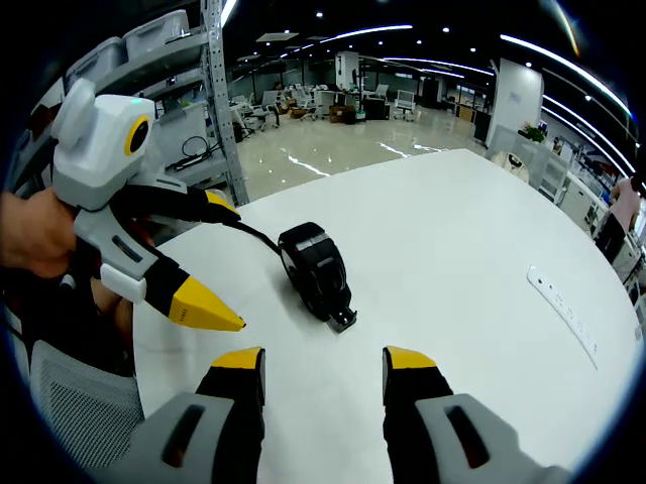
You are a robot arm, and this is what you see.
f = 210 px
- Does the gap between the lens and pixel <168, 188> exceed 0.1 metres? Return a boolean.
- true
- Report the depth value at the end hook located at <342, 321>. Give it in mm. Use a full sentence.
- In this image, the depth of the end hook located at <342, 321> is roughly 204 millimetres.
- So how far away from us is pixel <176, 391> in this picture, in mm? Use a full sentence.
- Measured from the camera, pixel <176, 391> is 149 millimetres away.
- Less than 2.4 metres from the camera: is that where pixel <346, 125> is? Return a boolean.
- false
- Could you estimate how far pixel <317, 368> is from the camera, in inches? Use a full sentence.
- The depth of pixel <317, 368> is 7.2 inches.
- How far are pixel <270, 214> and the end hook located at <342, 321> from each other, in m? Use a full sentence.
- The segment joining pixel <270, 214> and the end hook located at <342, 321> has a length of 0.233 metres.
